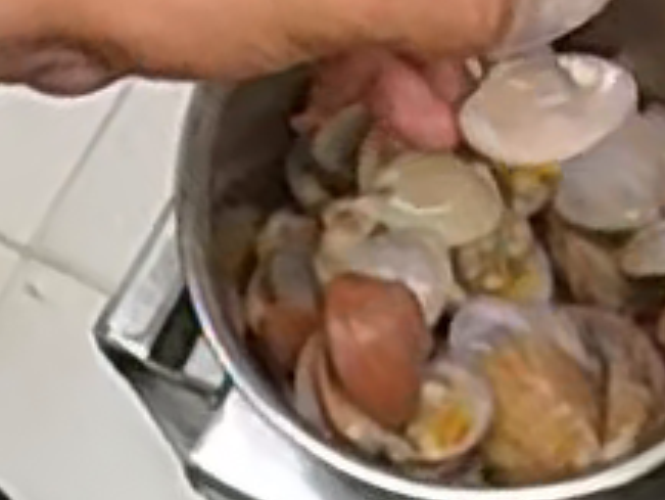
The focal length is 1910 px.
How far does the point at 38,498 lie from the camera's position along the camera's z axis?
1.418 m

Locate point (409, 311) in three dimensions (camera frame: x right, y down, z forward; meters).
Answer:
(0.020, 0.016, 0.491)

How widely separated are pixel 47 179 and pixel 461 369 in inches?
39.82

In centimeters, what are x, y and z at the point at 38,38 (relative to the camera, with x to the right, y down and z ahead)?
(-5.8, -4.2, 37.7)

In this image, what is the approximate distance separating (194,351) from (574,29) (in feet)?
0.596

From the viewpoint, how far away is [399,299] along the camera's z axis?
49.0 cm

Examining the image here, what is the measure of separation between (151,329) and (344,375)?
10.3 cm

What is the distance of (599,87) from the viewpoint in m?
0.436

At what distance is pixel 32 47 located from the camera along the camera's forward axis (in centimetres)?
38.3

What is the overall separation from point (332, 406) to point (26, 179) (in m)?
1.021

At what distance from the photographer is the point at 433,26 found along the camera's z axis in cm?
39.2

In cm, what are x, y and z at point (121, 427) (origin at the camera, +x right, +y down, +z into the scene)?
(-15.9, 13.4, 143.2)

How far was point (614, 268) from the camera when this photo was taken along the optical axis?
20.99 inches

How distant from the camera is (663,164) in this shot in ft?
1.817

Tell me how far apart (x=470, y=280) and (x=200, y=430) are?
0.097m

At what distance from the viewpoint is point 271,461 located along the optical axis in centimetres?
56.6

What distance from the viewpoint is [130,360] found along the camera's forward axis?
1.875ft
